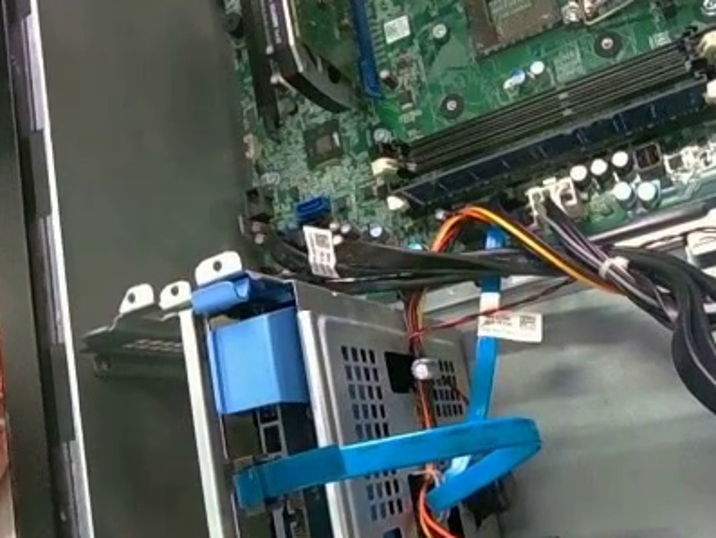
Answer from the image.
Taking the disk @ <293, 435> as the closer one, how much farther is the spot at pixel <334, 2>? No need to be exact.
6 inches
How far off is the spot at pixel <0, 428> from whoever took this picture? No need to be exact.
19 inches
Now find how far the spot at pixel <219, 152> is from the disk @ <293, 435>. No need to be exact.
8 inches
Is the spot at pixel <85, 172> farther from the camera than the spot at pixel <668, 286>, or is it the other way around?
the spot at pixel <85, 172>
